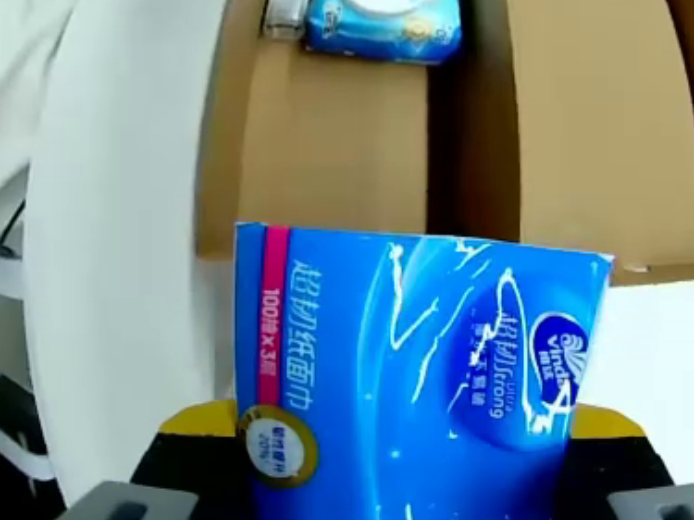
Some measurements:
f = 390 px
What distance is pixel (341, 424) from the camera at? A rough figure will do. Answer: It's roughly 0.07 m from the lens.
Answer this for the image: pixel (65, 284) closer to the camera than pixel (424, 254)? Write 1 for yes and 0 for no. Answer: 0
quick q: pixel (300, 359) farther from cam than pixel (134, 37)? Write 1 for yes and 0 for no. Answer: 0
